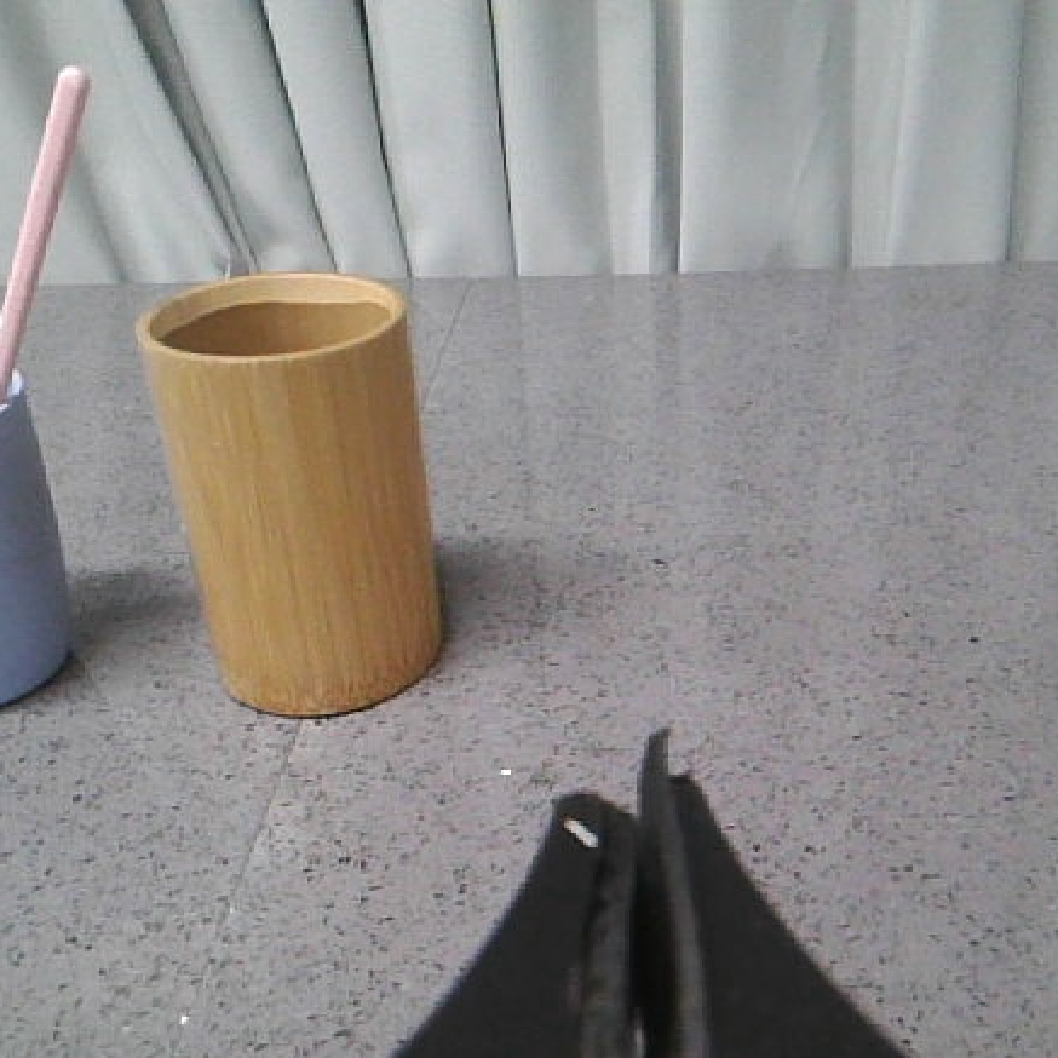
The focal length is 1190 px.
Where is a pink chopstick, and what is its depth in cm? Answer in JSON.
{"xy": [71, 85], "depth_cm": 32.9}
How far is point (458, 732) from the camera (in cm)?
40.0
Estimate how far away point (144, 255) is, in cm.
80.9
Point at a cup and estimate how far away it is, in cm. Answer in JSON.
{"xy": [282, 374], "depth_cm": 34.4}
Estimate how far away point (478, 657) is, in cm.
43.6
